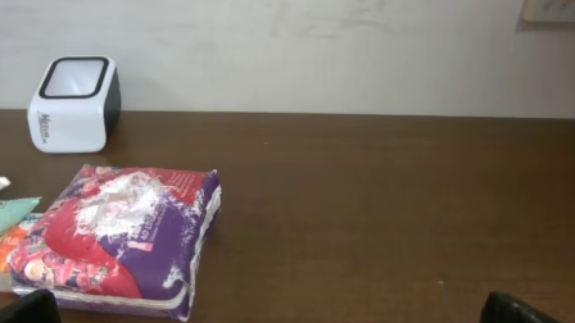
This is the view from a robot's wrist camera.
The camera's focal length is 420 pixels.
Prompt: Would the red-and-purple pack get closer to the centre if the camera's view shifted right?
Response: No.

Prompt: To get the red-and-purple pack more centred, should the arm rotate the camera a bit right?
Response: No.

